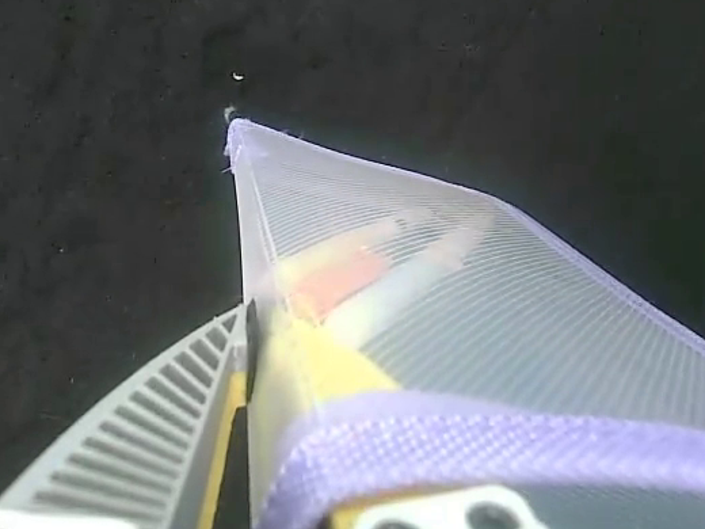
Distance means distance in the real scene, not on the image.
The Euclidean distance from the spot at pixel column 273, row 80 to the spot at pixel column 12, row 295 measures 145 mm.
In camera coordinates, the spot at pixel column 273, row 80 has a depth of 269 mm.
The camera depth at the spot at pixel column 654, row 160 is 300 mm.
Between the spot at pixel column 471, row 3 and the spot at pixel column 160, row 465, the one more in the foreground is the spot at pixel column 160, row 465.
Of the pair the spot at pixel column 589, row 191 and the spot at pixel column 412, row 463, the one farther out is the spot at pixel column 589, row 191.
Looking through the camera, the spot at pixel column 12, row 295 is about 256 mm away.
